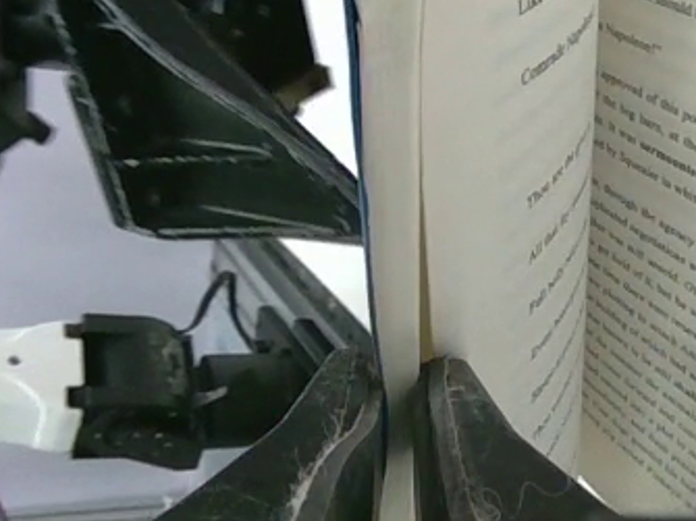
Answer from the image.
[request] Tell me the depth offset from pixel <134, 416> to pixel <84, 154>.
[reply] 26.3 centimetres
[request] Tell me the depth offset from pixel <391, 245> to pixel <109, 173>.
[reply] 13.9 centimetres
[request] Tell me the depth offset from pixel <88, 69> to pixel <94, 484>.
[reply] 60.5 centimetres
